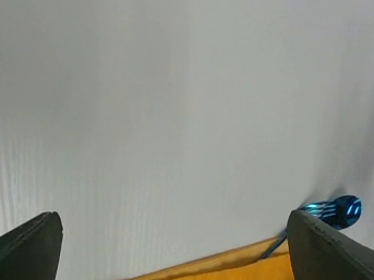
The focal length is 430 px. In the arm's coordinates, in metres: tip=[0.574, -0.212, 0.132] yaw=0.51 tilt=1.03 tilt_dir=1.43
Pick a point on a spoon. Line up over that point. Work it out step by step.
Spoon: pixel (334, 213)
Where the gripper would land: (31, 188)
Offset right in the picture ≈ 0.344 m
Offset up in the picture ≈ -0.070 m
Picture right, in the arm's axes = (cos(yaw), sin(yaw)) = (cos(0.51), sin(0.51)) = (0.873, 0.488)
Picture up, in the arm's axes = (-sin(yaw), cos(yaw)) = (-0.488, 0.873)
Move = offset right · picture right + offset up · picture up = 0.344 · (0.873, 0.488) + (-0.070) · (-0.488, 0.873) = (0.334, 0.107) m
Goal = tip + move = (0.574, -0.212) + (0.334, 0.107) = (0.908, -0.105) m
Length of the move = √(0.334² + 0.107²) = 0.351 m
Lined up before moving (within 0.02 m)? 0.351 ≥ 0.02, so no
